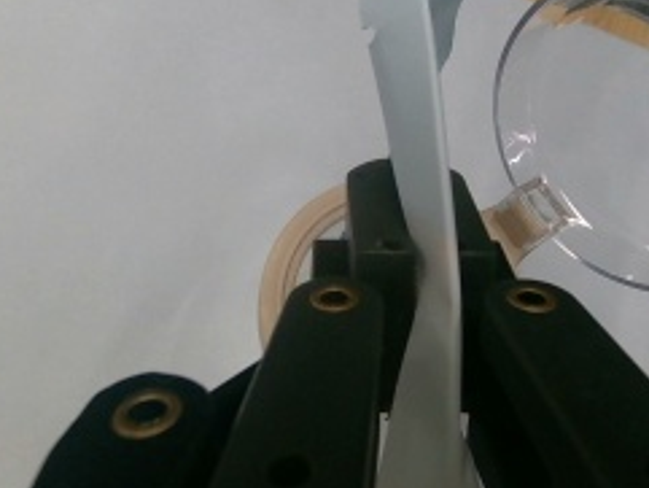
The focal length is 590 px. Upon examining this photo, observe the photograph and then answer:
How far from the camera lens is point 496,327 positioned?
0.073 meters

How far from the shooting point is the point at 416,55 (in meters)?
0.093

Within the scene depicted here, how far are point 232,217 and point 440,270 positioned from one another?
0.195 meters

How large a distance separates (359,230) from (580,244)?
0.095m

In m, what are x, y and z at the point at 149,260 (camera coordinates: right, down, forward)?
(-0.077, 0.007, 0.263)

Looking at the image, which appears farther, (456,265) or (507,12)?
(507,12)

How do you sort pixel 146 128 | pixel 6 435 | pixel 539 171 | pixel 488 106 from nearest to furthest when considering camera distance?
pixel 539 171 → pixel 6 435 → pixel 146 128 → pixel 488 106

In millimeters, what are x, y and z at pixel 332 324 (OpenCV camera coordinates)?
(1, 10, 73)

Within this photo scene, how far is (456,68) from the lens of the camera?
1.022 ft

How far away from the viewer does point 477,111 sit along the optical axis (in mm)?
307

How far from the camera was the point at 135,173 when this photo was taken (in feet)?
0.899

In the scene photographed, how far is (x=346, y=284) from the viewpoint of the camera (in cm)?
8.2

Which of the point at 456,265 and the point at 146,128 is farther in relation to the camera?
the point at 146,128

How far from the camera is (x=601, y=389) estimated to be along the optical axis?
0.199 feet

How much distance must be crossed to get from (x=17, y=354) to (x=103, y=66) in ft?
0.455

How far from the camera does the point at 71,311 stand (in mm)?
254

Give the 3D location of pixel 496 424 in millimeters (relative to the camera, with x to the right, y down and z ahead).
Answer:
(22, 23, 75)

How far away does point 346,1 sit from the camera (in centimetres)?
31.2

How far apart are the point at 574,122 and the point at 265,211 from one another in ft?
0.570

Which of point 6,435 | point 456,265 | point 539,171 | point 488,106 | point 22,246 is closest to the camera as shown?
point 456,265

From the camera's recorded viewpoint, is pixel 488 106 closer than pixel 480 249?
No

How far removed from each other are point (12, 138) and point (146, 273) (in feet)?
0.294

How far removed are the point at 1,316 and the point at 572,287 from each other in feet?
0.844
